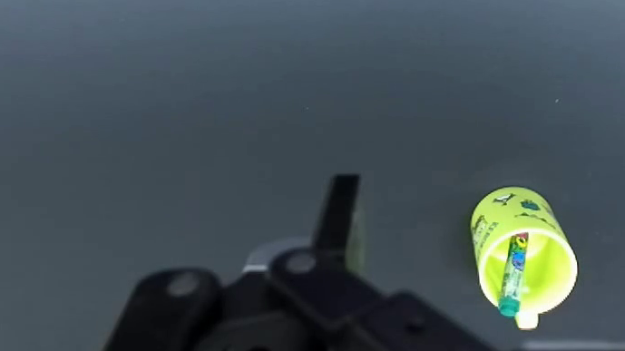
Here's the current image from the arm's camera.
| the spot at pixel (x=209, y=133) distance from lens | 666 millimeters. |
| the spot at pixel (x=173, y=9) / the spot at pixel (x=564, y=147) distance | 391 millimeters. |
| depth reading for the spot at pixel (x=595, y=228) | 651 millimeters. |
| estimated 3D distance, the spot at pixel (x=138, y=190) to the spot at pixel (x=595, y=228) | 461 millimeters. |
| depth at the spot at pixel (x=138, y=190) | 698 millimeters. |
